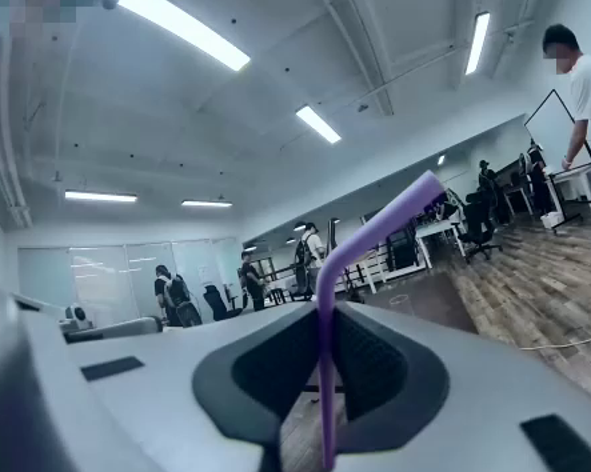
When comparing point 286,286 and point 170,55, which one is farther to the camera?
point 286,286

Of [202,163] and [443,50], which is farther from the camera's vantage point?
[202,163]

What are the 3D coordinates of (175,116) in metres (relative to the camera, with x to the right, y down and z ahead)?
(-2.029, -1.844, 2.774)

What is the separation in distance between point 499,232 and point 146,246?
26.086 ft

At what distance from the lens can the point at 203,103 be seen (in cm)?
269.2

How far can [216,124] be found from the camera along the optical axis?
326.9cm

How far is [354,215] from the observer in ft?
18.30

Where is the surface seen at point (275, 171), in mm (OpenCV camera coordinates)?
(-600, -1816, 5556)

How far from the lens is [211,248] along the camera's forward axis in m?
5.61

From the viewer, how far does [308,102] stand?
315.2 cm

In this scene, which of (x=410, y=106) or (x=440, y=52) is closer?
(x=440, y=52)

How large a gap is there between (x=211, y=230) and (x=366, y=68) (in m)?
5.44

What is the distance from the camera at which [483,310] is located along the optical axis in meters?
1.42

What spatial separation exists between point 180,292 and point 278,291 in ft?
8.06

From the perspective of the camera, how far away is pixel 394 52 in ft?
6.83

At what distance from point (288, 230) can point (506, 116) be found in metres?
6.08

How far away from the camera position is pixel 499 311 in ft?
4.07
